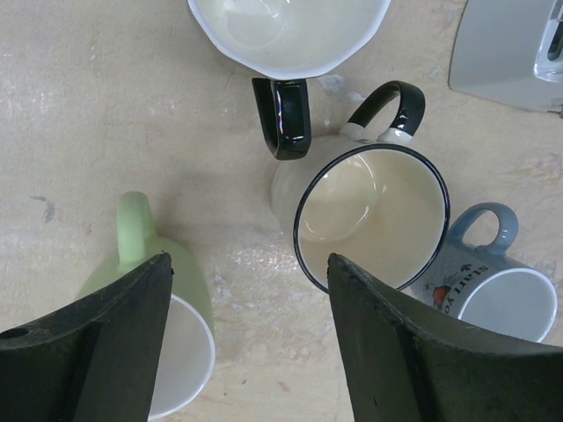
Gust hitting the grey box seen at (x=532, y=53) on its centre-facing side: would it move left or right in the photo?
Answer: right
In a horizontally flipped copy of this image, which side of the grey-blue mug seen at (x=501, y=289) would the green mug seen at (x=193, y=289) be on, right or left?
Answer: right
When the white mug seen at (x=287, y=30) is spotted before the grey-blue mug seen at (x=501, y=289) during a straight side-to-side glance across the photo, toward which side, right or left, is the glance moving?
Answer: right
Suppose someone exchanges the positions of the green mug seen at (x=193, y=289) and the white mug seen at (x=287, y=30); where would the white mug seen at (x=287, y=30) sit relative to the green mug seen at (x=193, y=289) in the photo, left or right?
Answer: left
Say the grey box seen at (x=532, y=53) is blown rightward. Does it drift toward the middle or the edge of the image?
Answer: the edge
